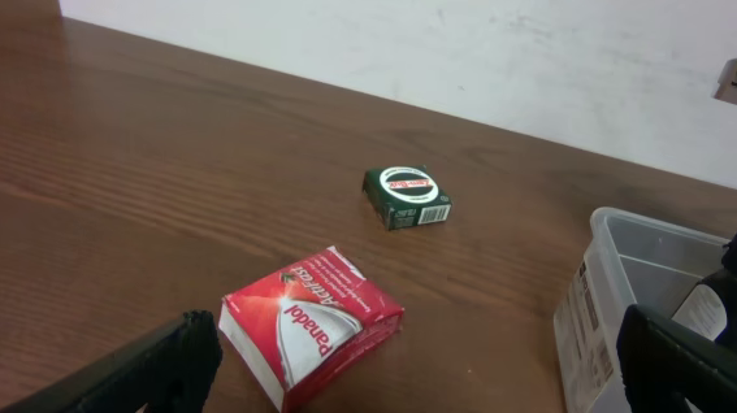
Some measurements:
(1) With the gripper opened to 10 cm, will the green box at 410,200 fit between the fingers?
Solution: yes
(2) Could you estimate how far the container at 649,256 is from the camera (centimetres)? No need to be exact.
Solution: 29
(3) Compare the depth of the green box at 410,200 and the red Panadol box at 311,316; which is closer to the camera?
Solution: red Panadol box
